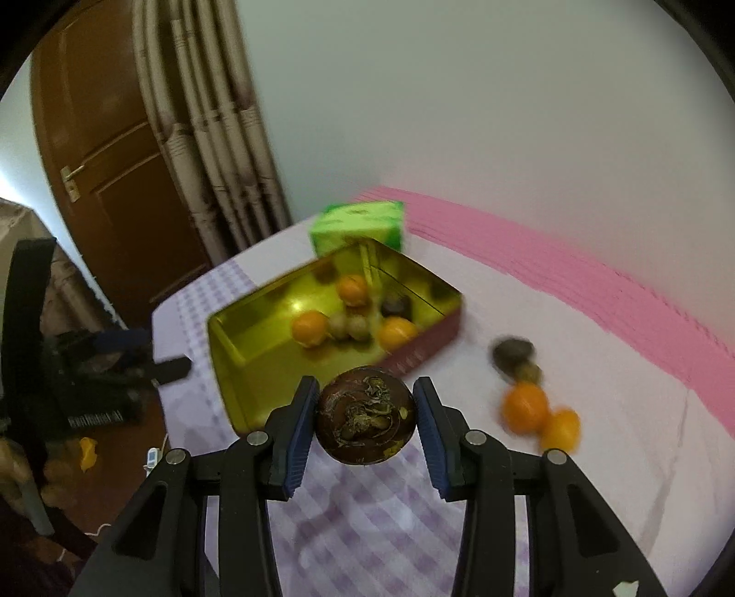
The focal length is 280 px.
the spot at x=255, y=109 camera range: 35 in
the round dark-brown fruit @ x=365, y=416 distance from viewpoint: 4 in
